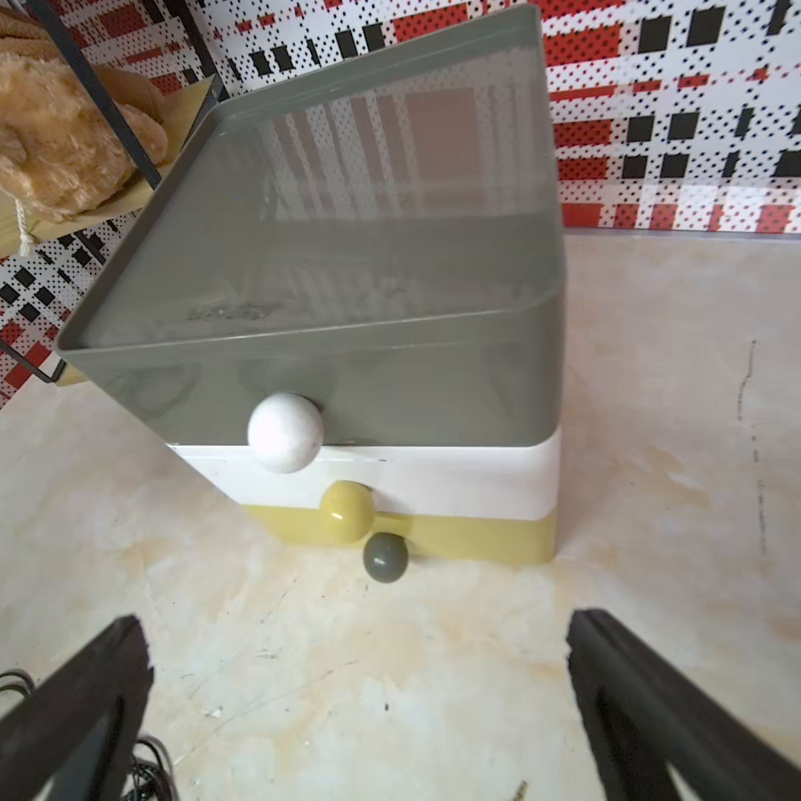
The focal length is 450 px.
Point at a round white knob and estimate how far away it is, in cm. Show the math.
Position in the image: (286, 426)
Opposite edges: (258, 404), (313, 459)
Size in pixels = √((313 - 258)² + (459 - 404)²) = 78 px
True size ≈ 2.8 cm
Depth = focal length × true size / size in pixels = 450 × 2.8 / 78 = 16.2 cm
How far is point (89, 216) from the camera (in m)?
0.379
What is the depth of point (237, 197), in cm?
22.8
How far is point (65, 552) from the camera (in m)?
0.419
